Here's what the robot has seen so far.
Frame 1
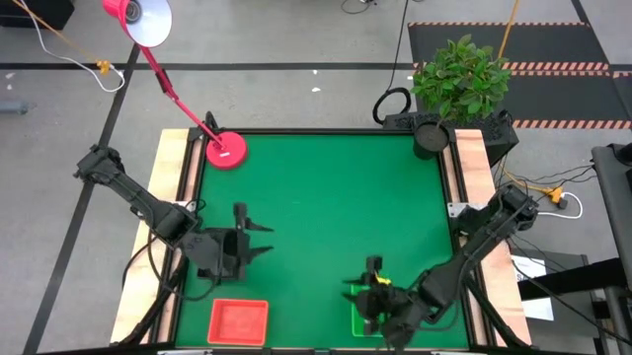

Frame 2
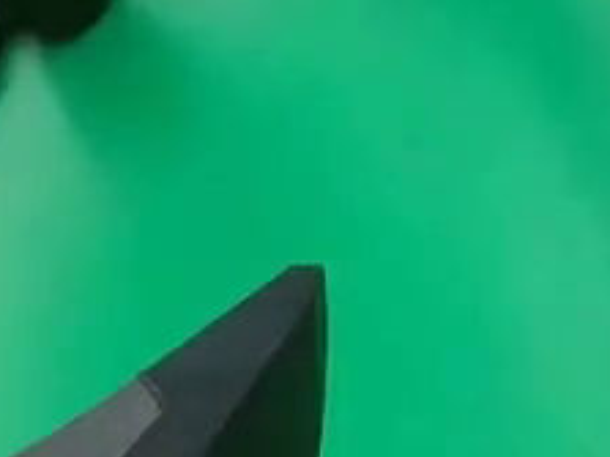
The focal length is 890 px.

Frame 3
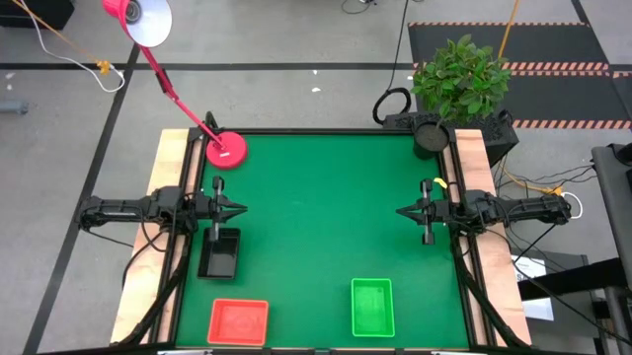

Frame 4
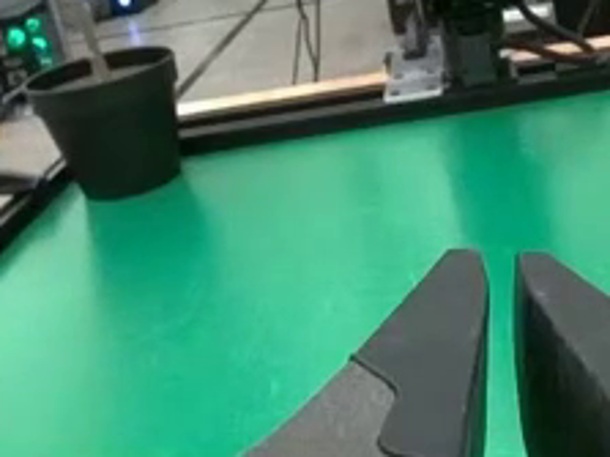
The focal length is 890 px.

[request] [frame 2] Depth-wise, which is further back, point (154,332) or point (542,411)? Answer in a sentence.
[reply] The more distant is point (154,332).
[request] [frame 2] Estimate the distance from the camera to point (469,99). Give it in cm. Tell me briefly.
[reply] Looks like 47.9 centimetres.
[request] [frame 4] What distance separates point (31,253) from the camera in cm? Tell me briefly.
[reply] Somewhere near 69.2 centimetres.
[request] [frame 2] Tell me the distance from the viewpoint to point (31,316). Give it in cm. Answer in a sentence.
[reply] It's roughly 54.9 centimetres from the lens.
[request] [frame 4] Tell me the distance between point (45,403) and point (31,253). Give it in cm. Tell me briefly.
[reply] 22.5 centimetres or so.
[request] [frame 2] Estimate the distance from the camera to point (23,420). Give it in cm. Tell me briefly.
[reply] Depth: 50.4 centimetres.
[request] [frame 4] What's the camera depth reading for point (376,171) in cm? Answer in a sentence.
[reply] That's 68.4 centimetres.
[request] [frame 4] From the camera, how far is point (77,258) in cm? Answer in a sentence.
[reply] Point (77,258) sits about 65.9 centimetres away.
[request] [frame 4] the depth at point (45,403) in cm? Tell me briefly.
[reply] 49.0 centimetres from the camera.
